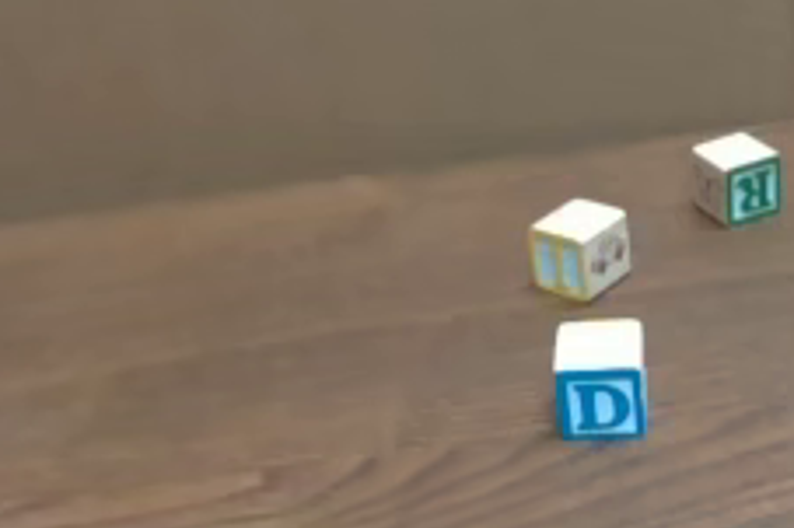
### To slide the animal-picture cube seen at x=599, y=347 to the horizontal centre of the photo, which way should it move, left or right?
left

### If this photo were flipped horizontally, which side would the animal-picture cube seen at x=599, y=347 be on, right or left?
left

